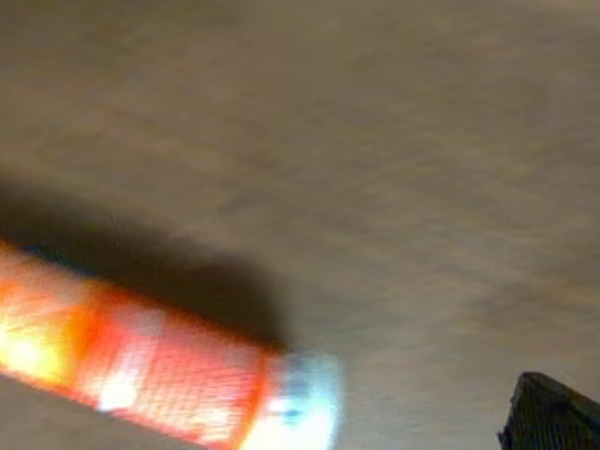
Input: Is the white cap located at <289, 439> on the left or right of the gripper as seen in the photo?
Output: Right
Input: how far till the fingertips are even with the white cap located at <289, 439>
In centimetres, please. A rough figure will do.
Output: 4 cm
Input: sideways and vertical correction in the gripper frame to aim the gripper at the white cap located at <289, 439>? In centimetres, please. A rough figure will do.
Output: Right 2 cm; down 5 cm
